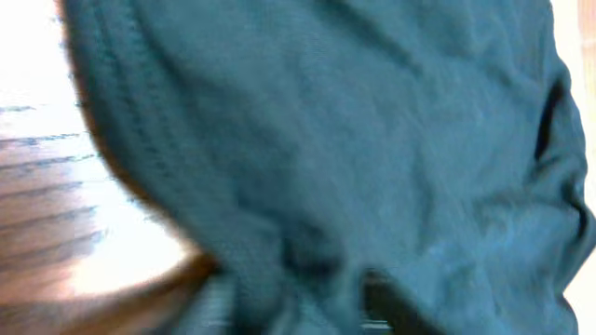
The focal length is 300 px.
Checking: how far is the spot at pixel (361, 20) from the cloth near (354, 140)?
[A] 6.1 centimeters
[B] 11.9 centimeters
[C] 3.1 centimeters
[A] 6.1 centimeters
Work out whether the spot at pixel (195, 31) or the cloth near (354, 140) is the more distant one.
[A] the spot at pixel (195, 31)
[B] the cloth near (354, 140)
[B] the cloth near (354, 140)
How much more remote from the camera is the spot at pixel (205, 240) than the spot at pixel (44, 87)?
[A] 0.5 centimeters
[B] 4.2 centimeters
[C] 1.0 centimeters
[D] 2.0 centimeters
[D] 2.0 centimeters
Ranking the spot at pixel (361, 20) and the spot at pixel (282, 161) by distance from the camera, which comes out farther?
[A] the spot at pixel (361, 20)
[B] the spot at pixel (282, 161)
[A] the spot at pixel (361, 20)
